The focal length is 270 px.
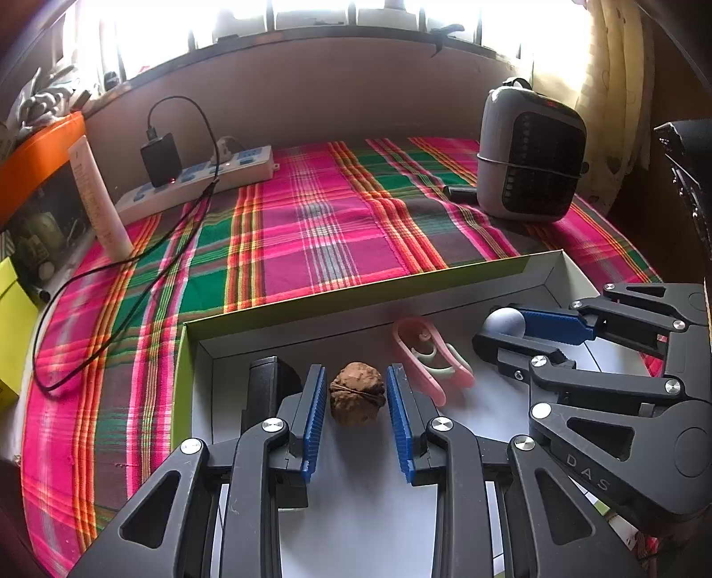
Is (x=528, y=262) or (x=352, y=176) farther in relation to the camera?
(x=352, y=176)

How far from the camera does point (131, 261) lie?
21.0 cm

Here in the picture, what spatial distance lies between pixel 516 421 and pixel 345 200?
23.4 cm

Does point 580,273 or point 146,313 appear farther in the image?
point 146,313

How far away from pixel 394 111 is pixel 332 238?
1.245 feet

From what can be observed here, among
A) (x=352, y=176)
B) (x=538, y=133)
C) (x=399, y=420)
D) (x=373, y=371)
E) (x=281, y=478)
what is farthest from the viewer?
(x=352, y=176)

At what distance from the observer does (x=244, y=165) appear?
0.932 feet

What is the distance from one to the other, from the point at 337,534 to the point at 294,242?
0.198 m

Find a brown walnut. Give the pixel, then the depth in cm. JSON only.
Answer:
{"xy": [357, 394], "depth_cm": 10.2}

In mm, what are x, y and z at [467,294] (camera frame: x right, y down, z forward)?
(67, -5, 156)

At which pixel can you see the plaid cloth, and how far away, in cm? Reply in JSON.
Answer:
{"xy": [312, 231], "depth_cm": 22.2}

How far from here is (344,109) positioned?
398 mm

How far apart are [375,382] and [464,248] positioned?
150mm

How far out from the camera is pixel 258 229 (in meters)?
0.227

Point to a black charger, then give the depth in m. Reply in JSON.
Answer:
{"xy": [160, 158], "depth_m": 0.254}

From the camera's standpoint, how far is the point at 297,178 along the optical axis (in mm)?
301

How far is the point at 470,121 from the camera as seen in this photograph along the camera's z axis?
0.457m

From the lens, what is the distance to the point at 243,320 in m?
0.128

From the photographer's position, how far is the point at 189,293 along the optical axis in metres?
0.180

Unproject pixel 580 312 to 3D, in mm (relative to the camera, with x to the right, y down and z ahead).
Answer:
(116, 5, 107)
